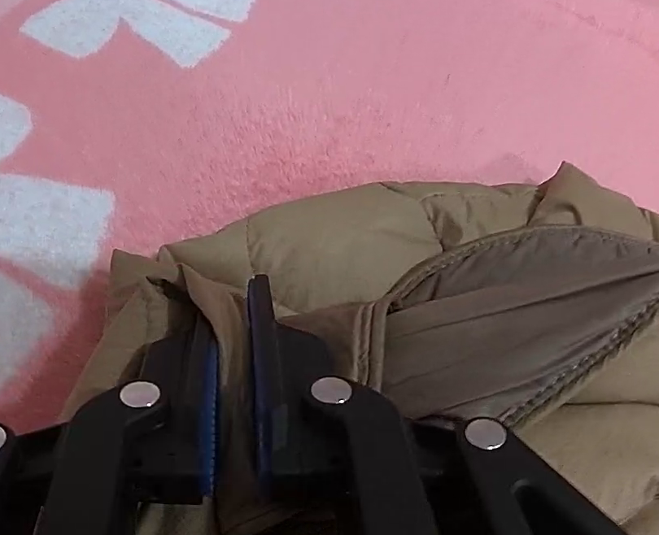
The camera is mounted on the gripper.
- Judging by depth only, is the surface at (x=644, y=92) nearer to the viewer than the surface at (x=10, y=251)?
- Nope.
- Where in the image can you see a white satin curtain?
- The camera can't see the white satin curtain from here.
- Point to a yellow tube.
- I don't see a yellow tube.
- Tell me if the pink blanket located at (x=313, y=62) is beyond 4.9 inches from the camera.
- Yep.
- how far between the surface at (x=358, y=338) and the surface at (x=264, y=114)
Answer in inches. Reply in plain English.
- Roughly 4.5 inches.
